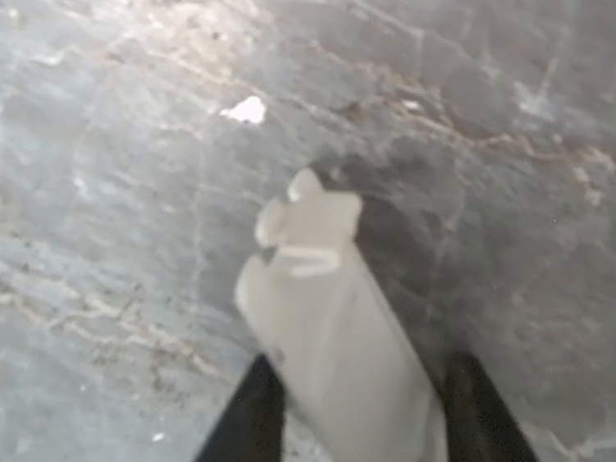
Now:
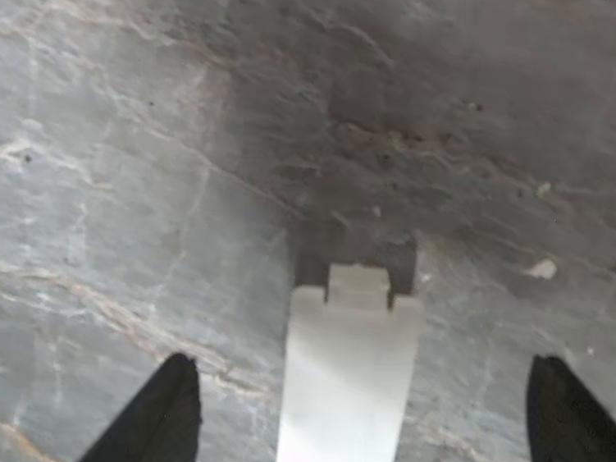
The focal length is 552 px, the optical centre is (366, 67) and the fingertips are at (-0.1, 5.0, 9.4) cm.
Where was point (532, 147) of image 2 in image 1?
out of view
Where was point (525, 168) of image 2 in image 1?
out of view
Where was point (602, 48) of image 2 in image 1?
out of view
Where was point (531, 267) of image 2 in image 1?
[232, 107]
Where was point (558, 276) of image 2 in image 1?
[269, 122]
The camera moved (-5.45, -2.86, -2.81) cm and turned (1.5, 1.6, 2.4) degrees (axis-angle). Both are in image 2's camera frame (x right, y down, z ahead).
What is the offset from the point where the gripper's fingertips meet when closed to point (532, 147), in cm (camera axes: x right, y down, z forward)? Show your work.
Match in image 1: out of view, so can't triangulate
Depth ≈ 10.1 cm
Right of the camera = (x − centre x) × depth / focal length = (532 − 366) × 10.1 / 552 = 3.0 cm
Down from the camera = (y − centre y) × depth / focal length = (147 − 67) × 10.1 / 552 = 1.5 cm
From the fingertips = (right, down, depth) − fingertips = (3.0, 1.5, 10.1) − (-0.1, 5.0, 9.4) = (3.1, -3.5, 0.7) cm
Would the fingertips close on that exact spot? no
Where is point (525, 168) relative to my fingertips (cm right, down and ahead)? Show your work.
Match in image 1: out of view, so can't triangulate
Depth ≈ 10.2 cm
Right of the camera = (x − centre x) × depth / focal length = (525 − 366) × 10.2 / 552 = 2.9 cm
Down from the camera = (y − centre y) × depth / focal length = (168 − 67) × 10.2 / 552 = 1.9 cm
From the fingertips = (right, down, depth) − fingertips = (2.9, 1.9, 10.2) − (-0.1, 5.0, 9.4) = (3.0, -3.1, 0.8) cm
Would the fingertips close on that exact spot? no
